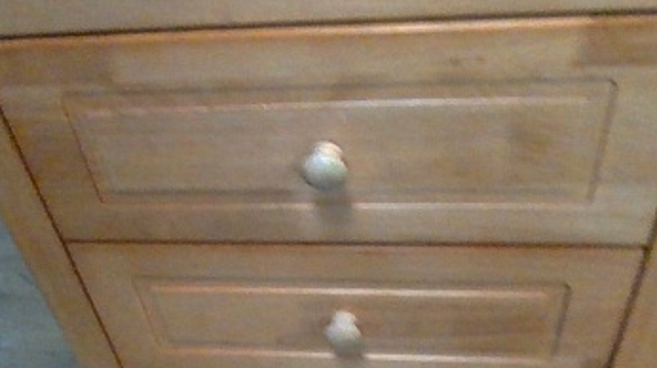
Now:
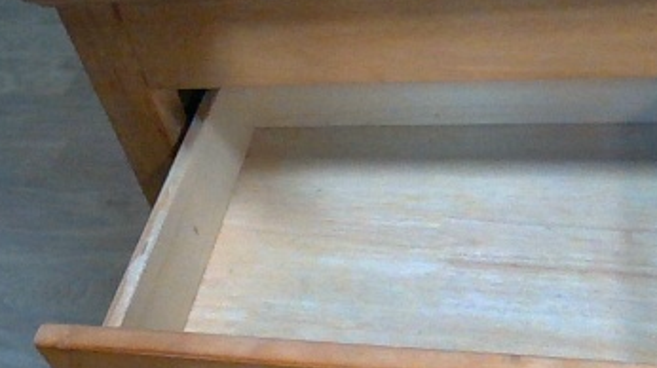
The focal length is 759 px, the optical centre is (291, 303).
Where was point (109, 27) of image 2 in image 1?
out of view
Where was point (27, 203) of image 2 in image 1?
out of view
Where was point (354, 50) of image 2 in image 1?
out of view
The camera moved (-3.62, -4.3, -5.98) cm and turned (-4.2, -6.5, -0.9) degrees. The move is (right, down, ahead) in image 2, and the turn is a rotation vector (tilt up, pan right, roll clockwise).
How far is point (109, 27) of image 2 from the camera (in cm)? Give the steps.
Same point in image 1: out of view, so can't triangulate
Depth by eye ~ 43.1 cm
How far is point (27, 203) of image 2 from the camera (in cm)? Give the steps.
Same point in image 1: out of view, so can't triangulate
Depth by eye ~ 107.4 cm
